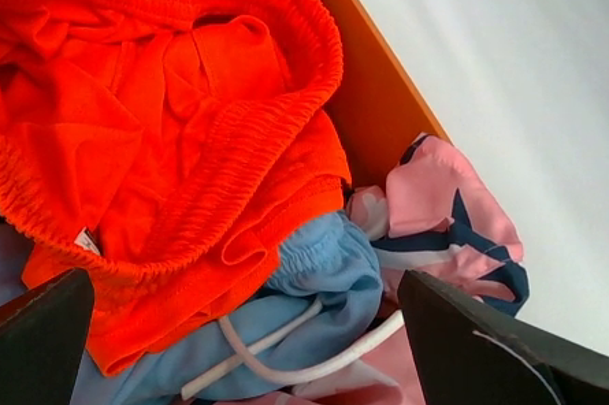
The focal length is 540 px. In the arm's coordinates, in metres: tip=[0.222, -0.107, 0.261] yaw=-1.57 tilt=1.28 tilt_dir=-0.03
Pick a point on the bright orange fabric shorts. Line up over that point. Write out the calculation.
Bright orange fabric shorts: at (130, 78)
Spot straight below the gripper: (218, 358)
Error right in the image ~ -0.057 m
Error up in the image ~ 0.146 m
Image right, in the arm's axes = (cos(yaw), sin(yaw)) = (cos(-1.57), sin(-1.57)) = (0.001, -1.000)
Image up, in the arm's axes = (-sin(yaw), cos(yaw)) = (1.000, 0.001)
Move = error right * image right + error up * image up = -0.057 * (0.001, -1.000) + 0.146 * (1.000, 0.001) = (0.146, 0.057) m
Target = tip + move = (0.222, -0.107) + (0.146, 0.057) = (0.368, -0.050) m
Distance to move = sqrt(0.146**2 + 0.057**2) = 0.157 m
Already lined up (within 0.02 m)? 0.157 >= 0.02, so no
